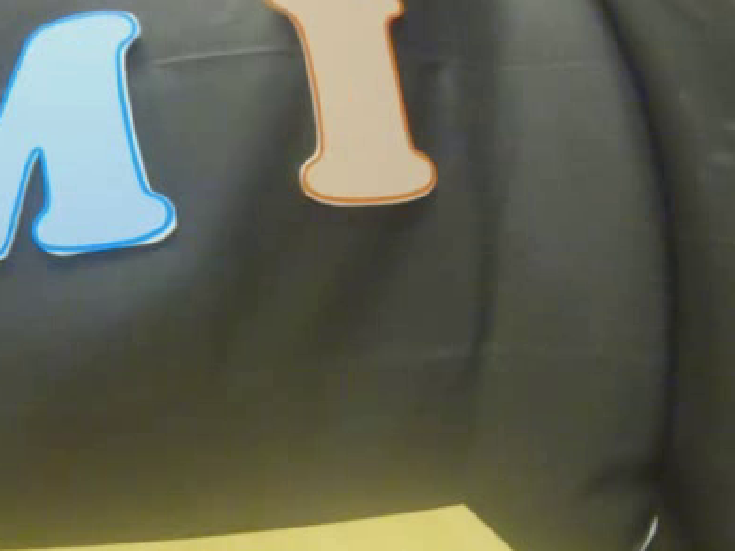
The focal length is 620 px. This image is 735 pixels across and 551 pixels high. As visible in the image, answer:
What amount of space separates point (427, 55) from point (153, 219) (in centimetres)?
37.1

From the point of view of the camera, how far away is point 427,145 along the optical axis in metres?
0.641

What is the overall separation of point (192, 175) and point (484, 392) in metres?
0.397

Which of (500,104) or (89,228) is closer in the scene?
(89,228)

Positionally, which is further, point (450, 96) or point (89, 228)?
point (450, 96)

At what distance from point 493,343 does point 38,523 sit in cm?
56.9

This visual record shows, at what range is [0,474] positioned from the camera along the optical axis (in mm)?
550

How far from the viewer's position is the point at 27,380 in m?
0.560

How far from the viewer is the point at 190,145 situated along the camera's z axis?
597mm

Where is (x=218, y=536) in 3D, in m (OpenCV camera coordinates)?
(-0.153, 0.327, 0.600)

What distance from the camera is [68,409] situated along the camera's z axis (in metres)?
0.569

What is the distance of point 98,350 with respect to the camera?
577 millimetres

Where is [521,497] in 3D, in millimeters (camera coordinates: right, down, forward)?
(196, 265, 654)

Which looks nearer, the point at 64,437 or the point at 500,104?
the point at 64,437

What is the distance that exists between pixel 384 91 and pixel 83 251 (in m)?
0.371

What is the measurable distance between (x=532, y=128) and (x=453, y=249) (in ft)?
0.623

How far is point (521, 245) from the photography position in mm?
654

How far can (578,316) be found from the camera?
0.658 metres

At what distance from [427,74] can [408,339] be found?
328 mm

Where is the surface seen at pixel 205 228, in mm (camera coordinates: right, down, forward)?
(-158, -55, 597)

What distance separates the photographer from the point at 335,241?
0.625m
